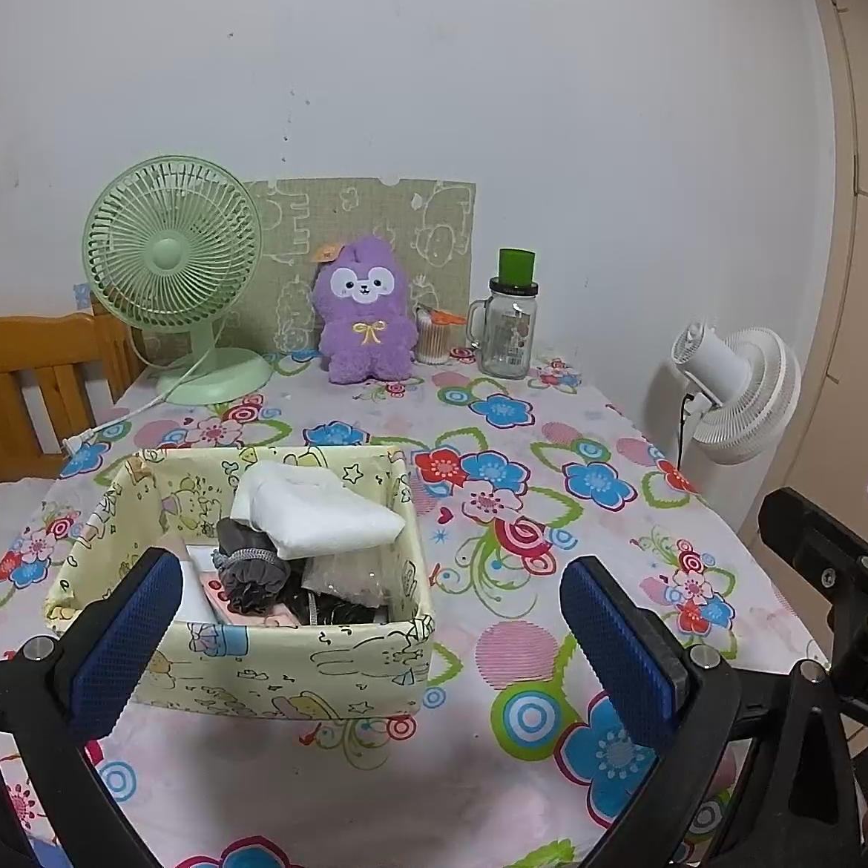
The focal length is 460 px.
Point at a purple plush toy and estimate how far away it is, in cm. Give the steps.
Pixel: (361, 293)
Opposite edges: (321, 316), (406, 305)
Span in the image = √((406 − 321)² + (316 − 305)²) = 86 px
Actual span ≈ 12.3 cm
Depth = focal length × actual span / span in the image = 460 × 12.3 / 86 = 65.8 cm
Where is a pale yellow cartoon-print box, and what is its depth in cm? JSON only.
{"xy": [213, 668], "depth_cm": 19.0}
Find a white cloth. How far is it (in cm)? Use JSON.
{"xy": [303, 507], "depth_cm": 23.6}
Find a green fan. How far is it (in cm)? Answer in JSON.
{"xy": [171, 237], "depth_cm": 44.2}
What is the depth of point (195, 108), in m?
0.549
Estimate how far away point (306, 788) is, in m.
0.189
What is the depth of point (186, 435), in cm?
51.9
